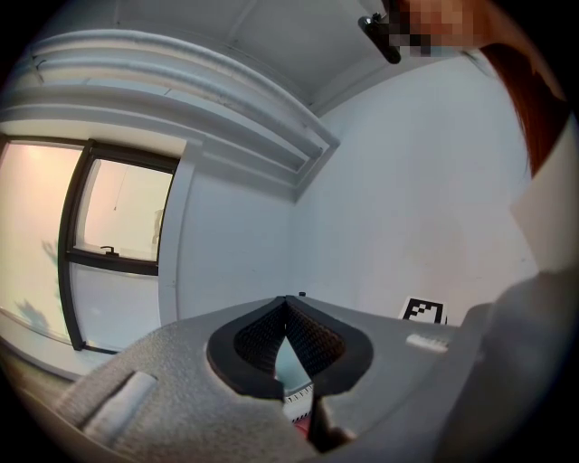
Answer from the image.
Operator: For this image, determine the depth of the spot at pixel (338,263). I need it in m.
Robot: roughly 0.916 metres
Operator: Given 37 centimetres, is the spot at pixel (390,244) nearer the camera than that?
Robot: no
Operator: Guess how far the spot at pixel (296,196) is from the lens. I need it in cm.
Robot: roughly 138.4 centimetres
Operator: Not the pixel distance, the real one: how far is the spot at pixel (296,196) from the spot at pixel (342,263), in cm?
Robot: roughly 81.3 centimetres
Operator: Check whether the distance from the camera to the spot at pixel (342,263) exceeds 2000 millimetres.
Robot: no
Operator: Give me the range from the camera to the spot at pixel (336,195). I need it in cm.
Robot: roughly 101.0 centimetres
